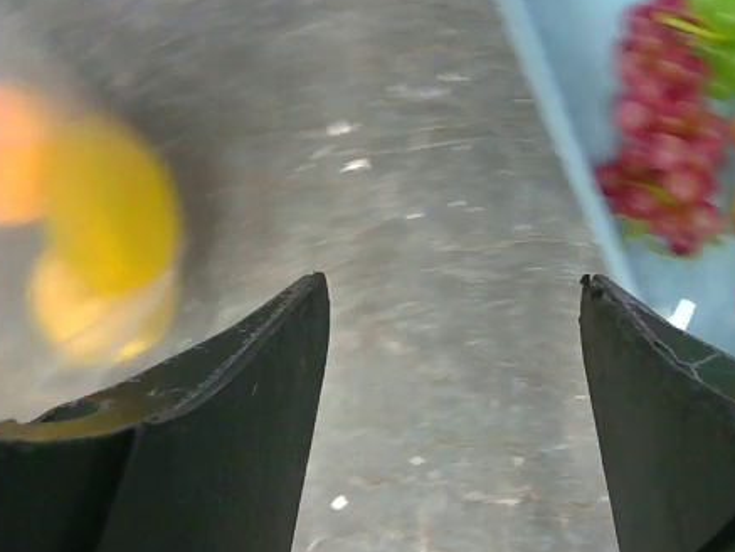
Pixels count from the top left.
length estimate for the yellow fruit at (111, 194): 4 inches
